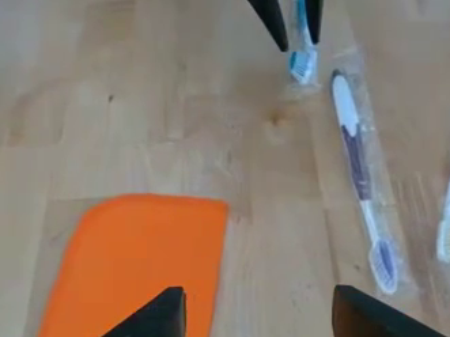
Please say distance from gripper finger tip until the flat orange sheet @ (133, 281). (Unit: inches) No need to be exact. around 7 inches
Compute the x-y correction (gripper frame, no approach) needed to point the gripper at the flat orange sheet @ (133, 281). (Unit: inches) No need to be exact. left 2 inches / down 3 inches
